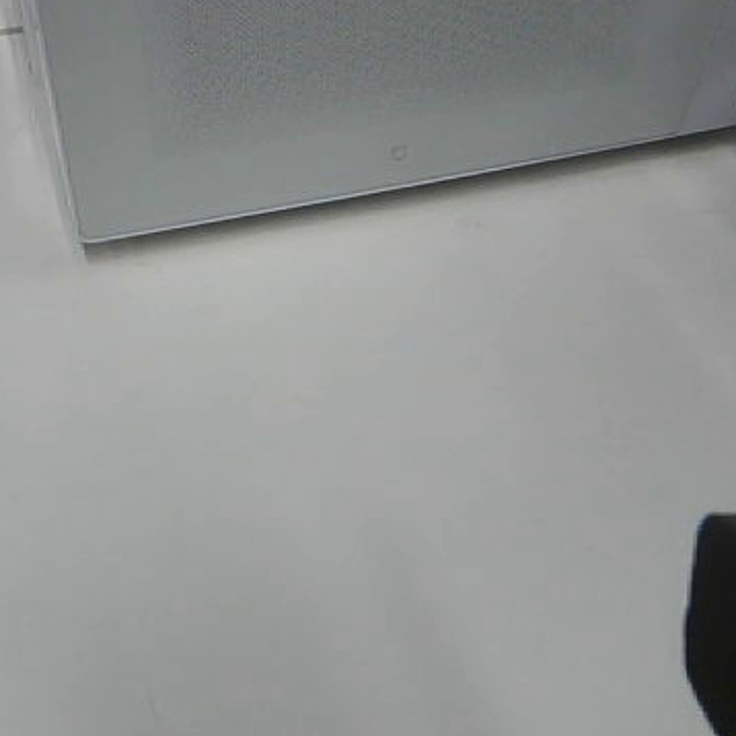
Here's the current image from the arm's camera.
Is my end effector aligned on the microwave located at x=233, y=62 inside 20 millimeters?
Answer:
no
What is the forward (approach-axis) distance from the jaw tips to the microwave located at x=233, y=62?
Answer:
approximately 0.369 meters
